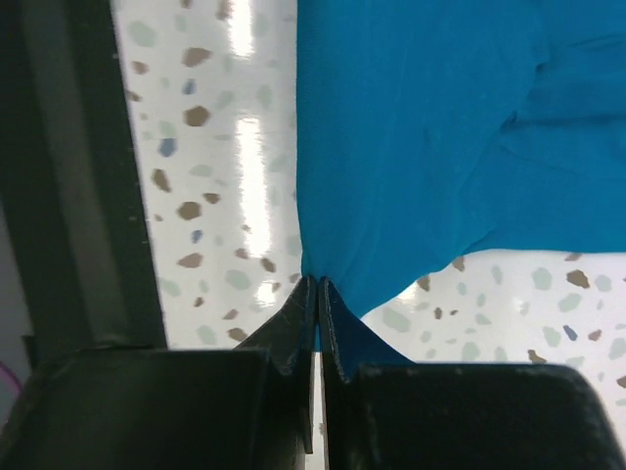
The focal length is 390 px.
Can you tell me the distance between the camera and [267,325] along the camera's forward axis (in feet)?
0.319

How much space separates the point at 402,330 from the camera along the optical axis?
0.315 metres

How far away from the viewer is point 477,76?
255mm

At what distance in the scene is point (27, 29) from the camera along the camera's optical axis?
267 mm

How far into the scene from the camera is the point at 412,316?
0.312 metres

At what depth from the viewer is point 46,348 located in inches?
12.87

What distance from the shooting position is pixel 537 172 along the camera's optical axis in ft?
0.894

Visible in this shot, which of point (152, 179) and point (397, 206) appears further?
point (152, 179)

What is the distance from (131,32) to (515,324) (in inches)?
14.34

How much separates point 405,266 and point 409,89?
12.4 centimetres

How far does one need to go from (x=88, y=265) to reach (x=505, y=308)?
1.105ft

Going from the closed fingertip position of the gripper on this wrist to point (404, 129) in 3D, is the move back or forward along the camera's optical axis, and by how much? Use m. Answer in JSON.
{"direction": "forward", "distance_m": 0.104}

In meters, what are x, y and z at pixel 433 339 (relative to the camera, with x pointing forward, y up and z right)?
(0.315, -0.081, 0.093)

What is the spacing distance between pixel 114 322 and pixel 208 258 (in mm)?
100

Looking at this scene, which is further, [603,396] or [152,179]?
[603,396]

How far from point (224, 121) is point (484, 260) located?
0.732ft

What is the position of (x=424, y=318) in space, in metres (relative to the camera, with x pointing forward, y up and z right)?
(0.311, -0.063, 0.084)

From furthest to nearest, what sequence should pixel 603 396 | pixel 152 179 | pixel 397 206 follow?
pixel 603 396 > pixel 152 179 > pixel 397 206

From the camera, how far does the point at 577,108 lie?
0.261 meters

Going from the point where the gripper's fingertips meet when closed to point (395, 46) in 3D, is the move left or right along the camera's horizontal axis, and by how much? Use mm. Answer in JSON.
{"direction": "right", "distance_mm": 47}

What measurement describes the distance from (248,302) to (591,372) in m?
0.290

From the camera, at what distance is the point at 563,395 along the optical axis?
0.032 m

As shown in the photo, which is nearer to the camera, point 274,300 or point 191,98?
point 191,98

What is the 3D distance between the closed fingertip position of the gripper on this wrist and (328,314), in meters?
0.046

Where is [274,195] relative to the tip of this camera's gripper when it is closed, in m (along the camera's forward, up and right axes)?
(0.143, 0.053, -0.034)

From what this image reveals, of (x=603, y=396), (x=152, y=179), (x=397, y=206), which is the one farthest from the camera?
(x=603, y=396)

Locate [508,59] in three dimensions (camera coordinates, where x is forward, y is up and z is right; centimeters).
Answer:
(25.3, 12.1, 12.4)
